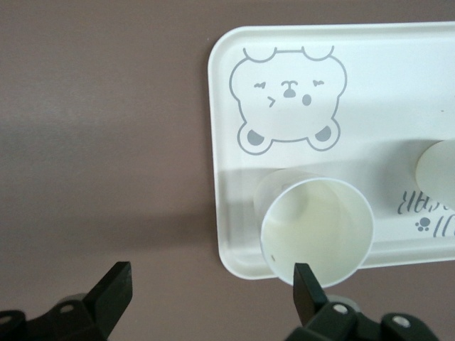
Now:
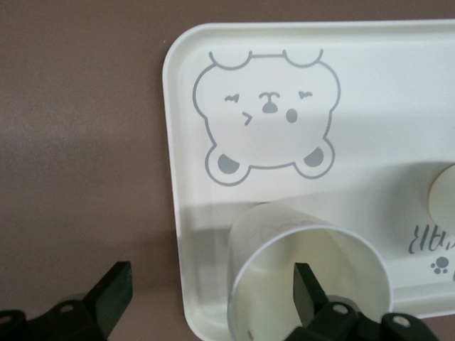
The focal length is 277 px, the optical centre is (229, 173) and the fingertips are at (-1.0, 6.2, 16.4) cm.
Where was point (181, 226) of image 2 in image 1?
[218, 185]
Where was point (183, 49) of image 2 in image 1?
[223, 46]
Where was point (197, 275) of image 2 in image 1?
[228, 225]
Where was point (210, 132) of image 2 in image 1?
[242, 112]
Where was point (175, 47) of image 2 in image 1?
[218, 45]
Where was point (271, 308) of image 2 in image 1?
[286, 248]
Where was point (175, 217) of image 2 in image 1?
[214, 178]
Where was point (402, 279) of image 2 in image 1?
[390, 234]
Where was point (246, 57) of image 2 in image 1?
[272, 52]
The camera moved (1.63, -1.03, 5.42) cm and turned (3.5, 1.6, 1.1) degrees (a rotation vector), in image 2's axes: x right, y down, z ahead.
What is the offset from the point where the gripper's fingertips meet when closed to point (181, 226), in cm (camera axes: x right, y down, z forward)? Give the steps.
In image 1: (218, 185)
Lens distortion: small
Without the rotation = (218, 185) rotated by (-3.5, -1.6, -1.1) degrees = (211, 202)
Disparity in x = 211 - 181 = 30 px
Pixels from centre = 211 - 229 = -18 px
Depth = (focal length * move right - pixels from centre * move ahead) / disparity = (277 * 1.63 - (-18) * 5.42) / 30 = (451.51 - (-97.56)) / 30 = 549.07 / 30 = 18.3 cm
Right of the camera = (x - centre x) * depth / focal length = (181 - 229) * 18.3 / 277 = -3.2 cm
Down from the camera = (y - centre y) * depth / focal length = (226 - 173) * 18.3 / 277 = 3.5 cm
Offset = (right, down, depth) - fingertips = (-3.2, 3.5, 18.3) - (-1.0, 6.2, 16.4) = (-2.2, -2.7, 1.9) cm
Is that point where the fingertips would close? no
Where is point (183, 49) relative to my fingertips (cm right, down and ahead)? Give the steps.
In image 1: (223, 46)
Lens distortion: small
Without the rotation = (223, 46) rotated by (-3.5, -1.6, -1.1) degrees = (213, 66)
Disparity in x = 213 - 183 = 30 px
Pixels from centre = 213 - 229 = -16 px
Depth = (focal length * move right - pixels from centre * move ahead) / disparity = (277 * 1.63 - (-16) * 5.42) / 30 = (451.51 - (-86.72)) / 30 = 538.23 / 30 = 17.9 cm
Right of the camera: about -3.1 cm
Down from the camera: about -8.2 cm
Offset = (right, down, depth) - fingertips = (-3.1, -8.2, 17.9) - (-1.0, 6.2, 16.4) = (-2.1, -14.4, 1.5) cm
Is that point where the fingertips would close? no
